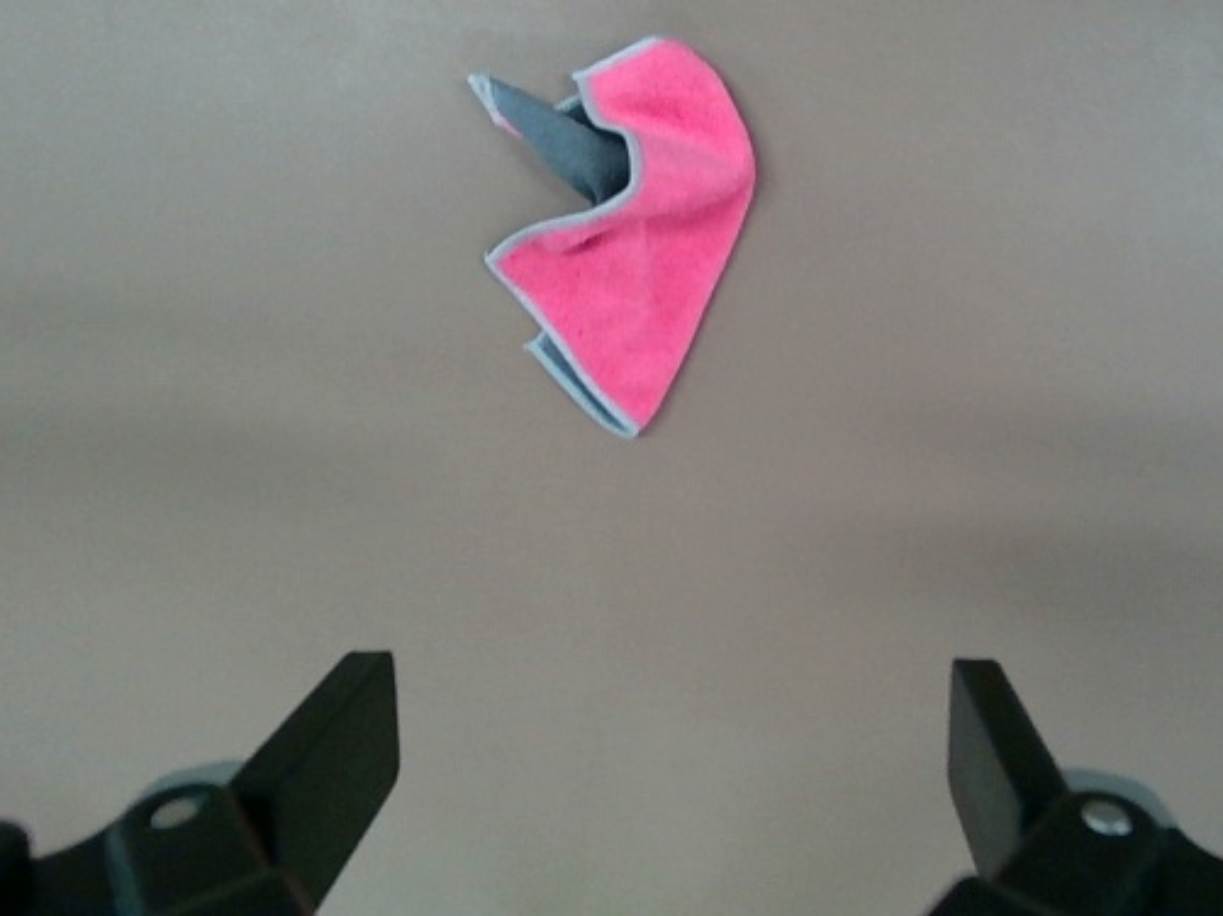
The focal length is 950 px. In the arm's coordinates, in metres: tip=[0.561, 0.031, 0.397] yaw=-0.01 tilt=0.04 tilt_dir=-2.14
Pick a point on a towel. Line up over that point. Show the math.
Towel: at (654, 235)
Spot straight below the gripper: (732, 338)
Error right in the image: about -0.043 m
Error up in the image: about 0.062 m
Image right, in the arm's axes = (cos(yaw), sin(yaw)) = (cos(-0.01), sin(-0.01)) = (1.000, -0.010)
Image up, in the arm's axes = (-sin(yaw), cos(yaw)) = (0.010, 1.000)
Move = error right * image right + error up * image up = -0.043 * (1.000, -0.010) + 0.062 * (0.010, 1.000) = (-0.042, 0.062) m
Target = tip + move = (0.561, 0.031) + (-0.042, 0.062) = (0.519, 0.093) m
Length of the move = sqrt((-0.042)^2 + 0.062^2) = 0.075 m
Already lined up (within 0.02 m)? 0.075 >= 0.02, so no
